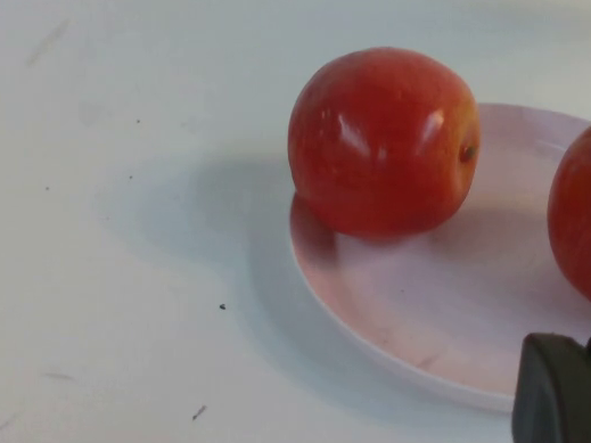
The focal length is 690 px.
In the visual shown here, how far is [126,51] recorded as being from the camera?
0.448 meters

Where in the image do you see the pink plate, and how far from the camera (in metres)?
(429, 300), 0.276 metres

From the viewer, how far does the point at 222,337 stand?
26.7 cm

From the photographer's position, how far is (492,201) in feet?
1.054

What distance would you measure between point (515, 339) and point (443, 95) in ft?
0.316

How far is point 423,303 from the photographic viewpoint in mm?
274

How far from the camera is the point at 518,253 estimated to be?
0.295 meters

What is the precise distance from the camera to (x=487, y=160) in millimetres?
344

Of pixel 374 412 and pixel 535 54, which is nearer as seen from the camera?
pixel 374 412

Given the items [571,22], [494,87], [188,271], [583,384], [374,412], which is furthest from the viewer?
[571,22]

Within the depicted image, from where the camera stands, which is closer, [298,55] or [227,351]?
[227,351]

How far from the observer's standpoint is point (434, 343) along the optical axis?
0.851ft

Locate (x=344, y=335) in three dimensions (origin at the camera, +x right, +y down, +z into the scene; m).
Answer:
(0.019, 0.044, 0.265)

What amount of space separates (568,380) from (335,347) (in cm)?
17.2

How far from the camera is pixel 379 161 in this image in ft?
0.827

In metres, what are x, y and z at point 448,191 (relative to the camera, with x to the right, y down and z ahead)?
(0.060, -0.012, 0.268)

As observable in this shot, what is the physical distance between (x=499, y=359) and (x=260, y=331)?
0.298 ft

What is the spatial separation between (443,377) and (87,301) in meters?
0.145
